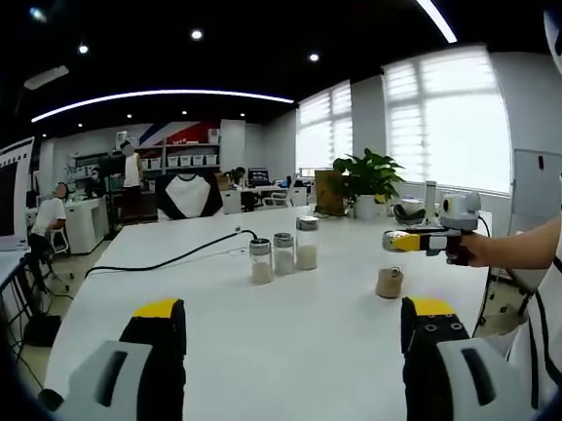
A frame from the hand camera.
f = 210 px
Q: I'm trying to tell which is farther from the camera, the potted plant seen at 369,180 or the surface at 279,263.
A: The more distant is the potted plant seen at 369,180.
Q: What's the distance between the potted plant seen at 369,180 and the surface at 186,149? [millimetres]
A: 4778 millimetres
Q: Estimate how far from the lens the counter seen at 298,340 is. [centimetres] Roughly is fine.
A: It's about 24 centimetres away.
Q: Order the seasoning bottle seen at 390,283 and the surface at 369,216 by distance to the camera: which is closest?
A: Should be the seasoning bottle seen at 390,283.
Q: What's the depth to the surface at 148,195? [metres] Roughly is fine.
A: Approximately 4.07 metres.
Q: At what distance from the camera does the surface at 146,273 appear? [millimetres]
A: Roughly 417 millimetres.
